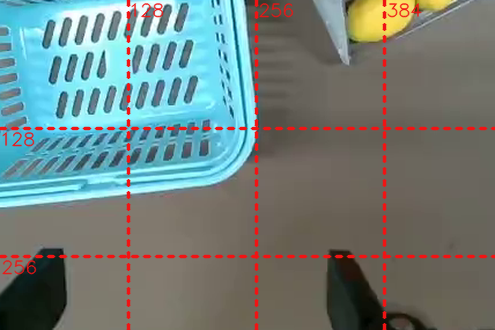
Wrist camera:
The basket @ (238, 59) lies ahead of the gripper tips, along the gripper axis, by 270 mm.
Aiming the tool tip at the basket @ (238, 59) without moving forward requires 18 mm right and 65 mm up.
